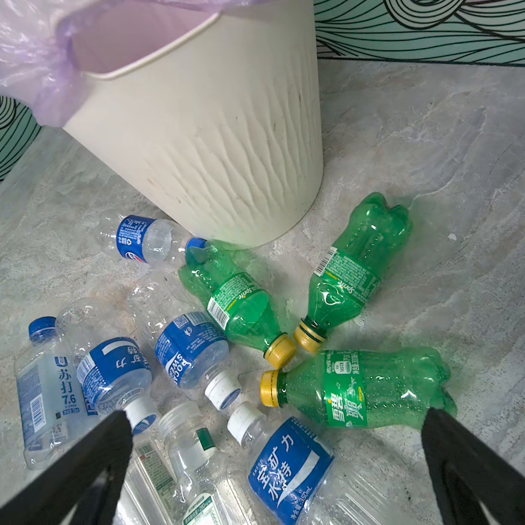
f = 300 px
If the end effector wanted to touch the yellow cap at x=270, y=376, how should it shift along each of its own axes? 2 millimeters left; 129 millimeters down; 139 millimeters forward.
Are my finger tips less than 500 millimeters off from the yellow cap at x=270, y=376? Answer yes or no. Yes.
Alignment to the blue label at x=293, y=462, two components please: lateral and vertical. 16 millimeters right; 148 millimeters down.
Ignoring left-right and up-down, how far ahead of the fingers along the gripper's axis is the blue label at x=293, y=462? 76 millimeters.
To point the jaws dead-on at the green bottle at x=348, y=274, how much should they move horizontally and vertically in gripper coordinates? 72 millimeters right; 50 millimeters down.
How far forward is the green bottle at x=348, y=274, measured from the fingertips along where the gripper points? 179 millimeters.
